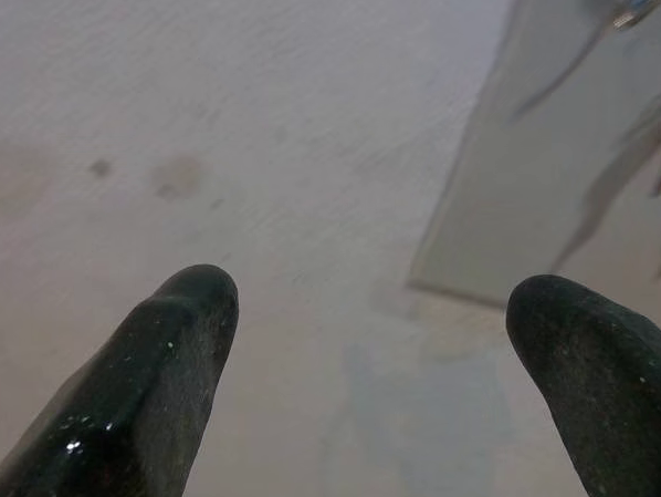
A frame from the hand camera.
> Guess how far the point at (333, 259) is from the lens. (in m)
0.274 metres
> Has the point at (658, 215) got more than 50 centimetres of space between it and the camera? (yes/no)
No
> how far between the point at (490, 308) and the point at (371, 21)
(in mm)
189 millimetres
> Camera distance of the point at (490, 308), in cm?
29.4 centimetres
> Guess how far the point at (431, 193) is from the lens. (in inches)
10.2 inches
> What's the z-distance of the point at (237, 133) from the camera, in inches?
9.5 inches
